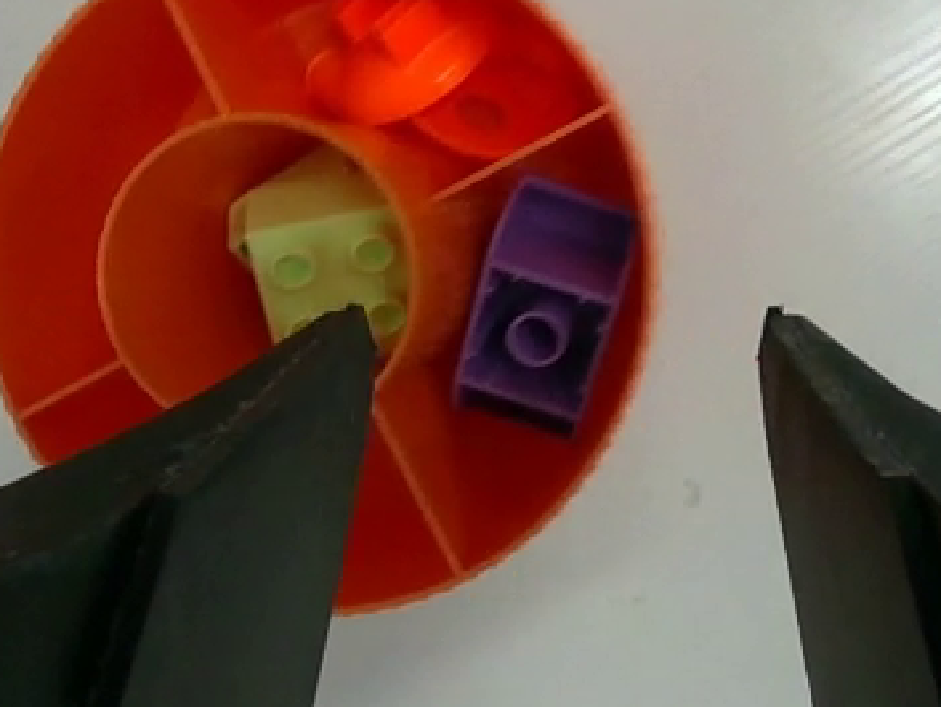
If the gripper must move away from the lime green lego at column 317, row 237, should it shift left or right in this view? right
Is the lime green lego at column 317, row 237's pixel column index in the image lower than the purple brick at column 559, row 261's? yes
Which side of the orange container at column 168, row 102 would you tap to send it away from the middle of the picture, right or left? right
